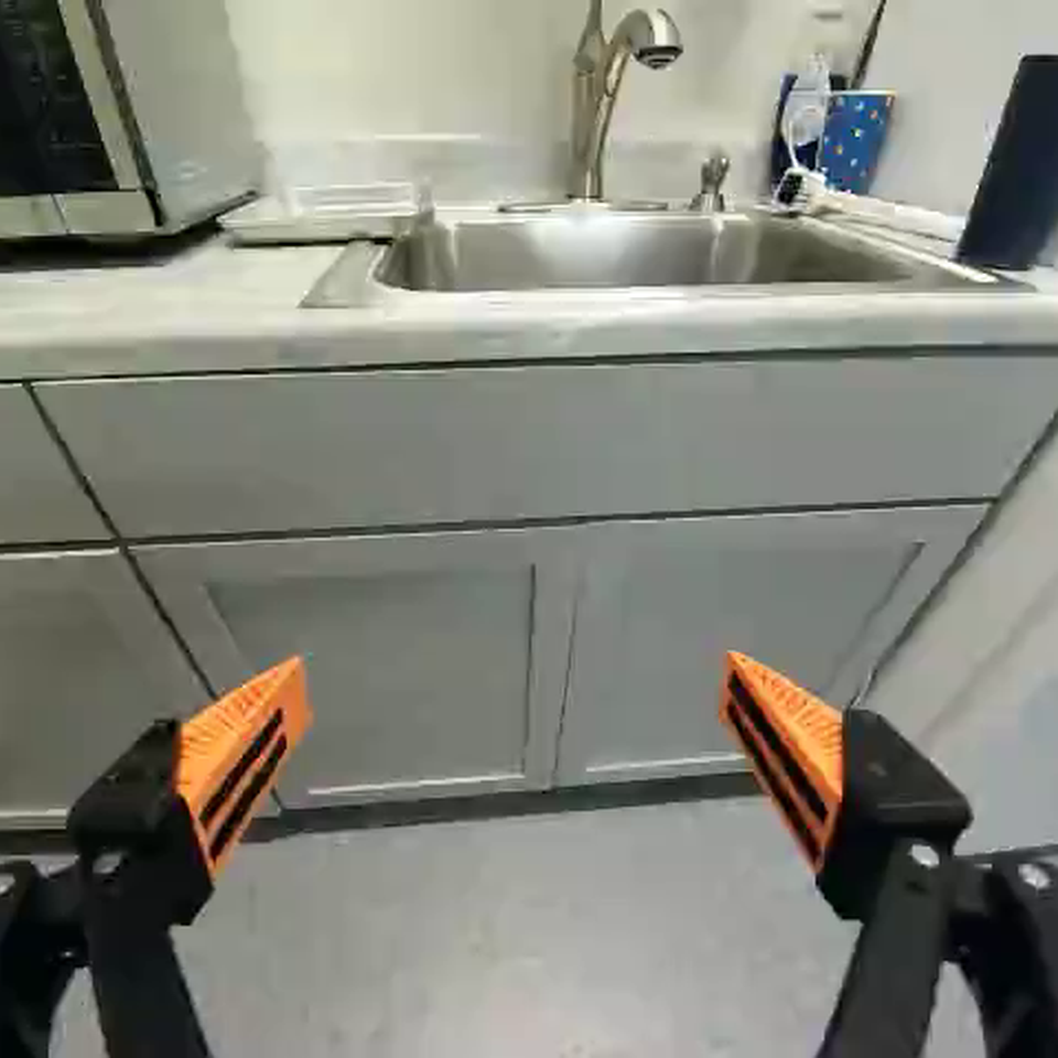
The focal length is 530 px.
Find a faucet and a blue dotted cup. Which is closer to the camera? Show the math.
Faucet: pixel (649, 34), depth ≈ 53.7 cm
Blue dotted cup: pixel (858, 115), depth ≈ 69.0 cm
Depths: 53.7 < 69.0
Closer to the camera: faucet
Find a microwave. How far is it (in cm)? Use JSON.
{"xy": [89, 115], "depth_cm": 44.7}
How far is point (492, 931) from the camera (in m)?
0.780
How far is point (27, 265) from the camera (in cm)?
53.3
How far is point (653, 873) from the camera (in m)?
0.844
